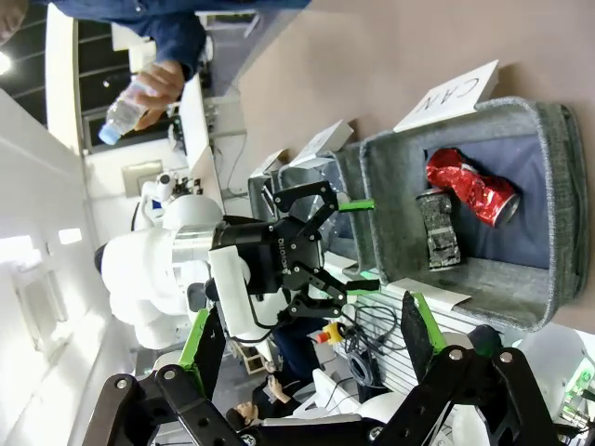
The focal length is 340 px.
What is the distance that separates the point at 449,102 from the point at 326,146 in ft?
0.972

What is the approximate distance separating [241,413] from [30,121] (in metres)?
3.589

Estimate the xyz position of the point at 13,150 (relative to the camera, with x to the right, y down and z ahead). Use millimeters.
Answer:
(-2597, -721, 2234)

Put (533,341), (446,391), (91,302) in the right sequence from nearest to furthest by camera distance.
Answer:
1. (446,391)
2. (533,341)
3. (91,302)

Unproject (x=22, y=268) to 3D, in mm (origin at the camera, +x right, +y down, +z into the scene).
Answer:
(-2268, 323, 2114)

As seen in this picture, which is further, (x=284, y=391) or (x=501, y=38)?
(x=284, y=391)

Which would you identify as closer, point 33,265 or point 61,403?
point 61,403

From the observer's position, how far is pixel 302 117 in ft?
2.670

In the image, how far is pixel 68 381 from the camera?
2246 mm

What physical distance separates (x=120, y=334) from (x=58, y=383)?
261.4 cm

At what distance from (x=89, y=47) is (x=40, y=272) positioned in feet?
12.755

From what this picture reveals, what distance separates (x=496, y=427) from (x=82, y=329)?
4046 millimetres

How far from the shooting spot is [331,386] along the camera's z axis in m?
1.134

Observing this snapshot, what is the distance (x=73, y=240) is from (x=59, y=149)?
1265mm

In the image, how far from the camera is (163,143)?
204.24 inches

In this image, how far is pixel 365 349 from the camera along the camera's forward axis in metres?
1.057

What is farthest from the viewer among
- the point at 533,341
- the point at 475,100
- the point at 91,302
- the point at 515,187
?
the point at 91,302

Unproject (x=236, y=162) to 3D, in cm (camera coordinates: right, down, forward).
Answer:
(-40.7, -44.6, 220.1)

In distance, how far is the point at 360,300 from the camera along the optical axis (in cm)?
103.0

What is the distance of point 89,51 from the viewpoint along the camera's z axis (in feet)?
13.753

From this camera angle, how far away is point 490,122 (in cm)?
33.9

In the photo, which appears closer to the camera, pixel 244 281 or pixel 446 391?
pixel 446 391

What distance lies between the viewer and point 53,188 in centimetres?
328.9
